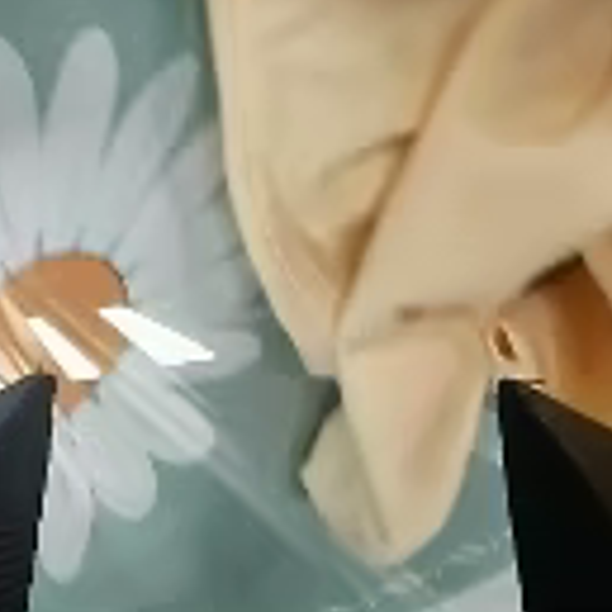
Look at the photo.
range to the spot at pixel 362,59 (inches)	9
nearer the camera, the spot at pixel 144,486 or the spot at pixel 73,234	spot at pixel 73,234
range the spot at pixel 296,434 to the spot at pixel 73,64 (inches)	5
